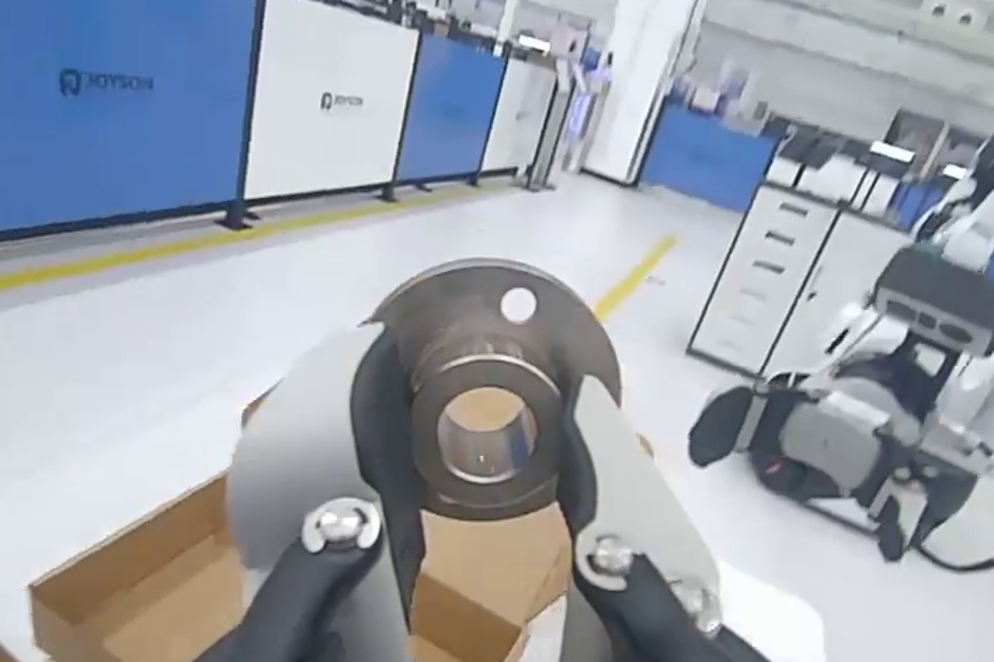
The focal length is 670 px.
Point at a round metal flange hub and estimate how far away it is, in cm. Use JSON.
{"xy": [494, 344], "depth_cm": 13.3}
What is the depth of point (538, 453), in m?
0.135
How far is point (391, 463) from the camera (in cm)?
11.9
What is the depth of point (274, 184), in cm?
333.3
